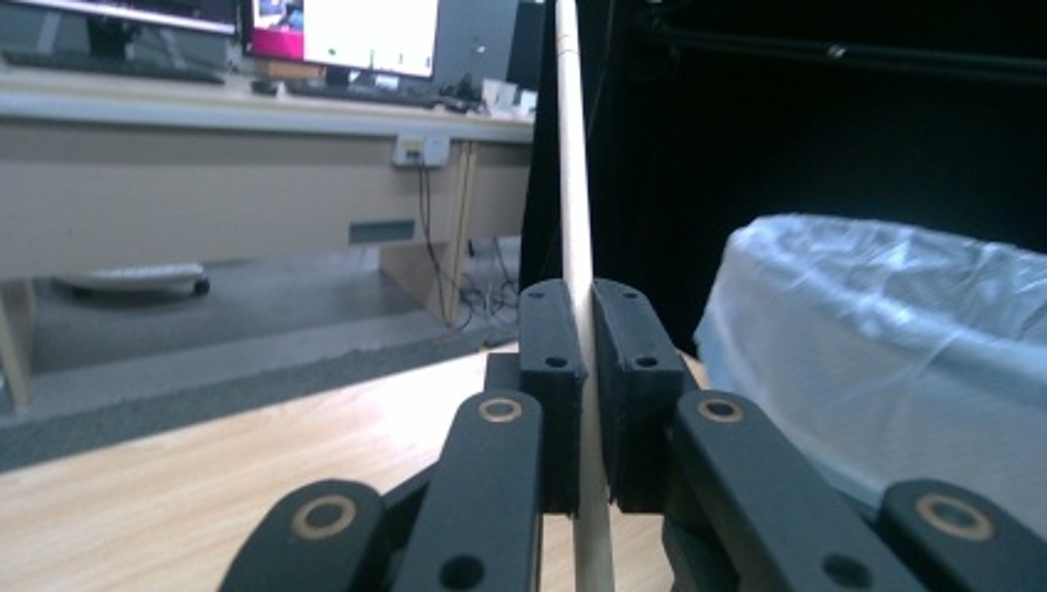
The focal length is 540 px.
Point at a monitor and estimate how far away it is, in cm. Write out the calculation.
Location: (346, 35)
Edges: (243, 41), (435, 41)
Size in the image = 435 - 243 = 192 px
Physical size ≈ 60.9 cm
Distance = focal length × physical size / size in the image = 540 × 60.9 / 192 = 171.3 cm
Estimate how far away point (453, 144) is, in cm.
165.2
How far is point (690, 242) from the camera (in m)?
1.540
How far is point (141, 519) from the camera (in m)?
0.369
